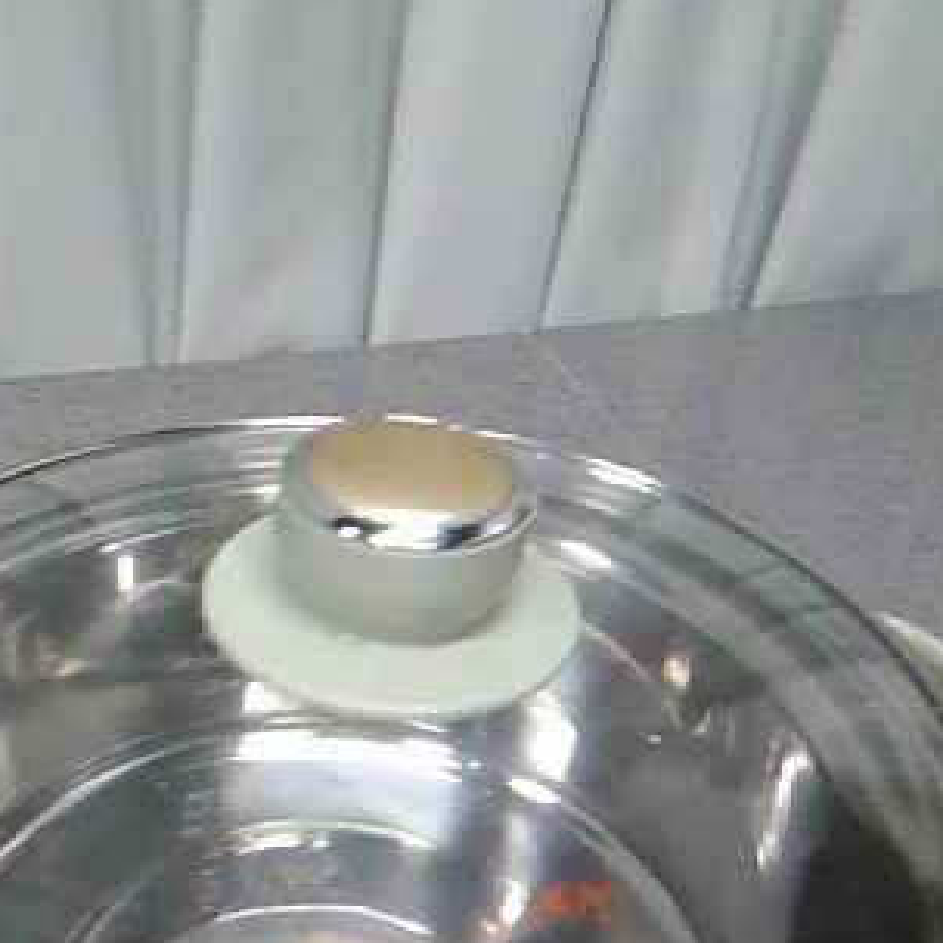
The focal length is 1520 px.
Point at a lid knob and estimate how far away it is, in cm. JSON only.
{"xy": [401, 513], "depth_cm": 25.8}
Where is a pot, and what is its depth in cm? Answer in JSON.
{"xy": [339, 715], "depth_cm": 26.1}
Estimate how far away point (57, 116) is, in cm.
59.6
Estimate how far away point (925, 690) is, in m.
0.33
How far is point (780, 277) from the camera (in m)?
0.81
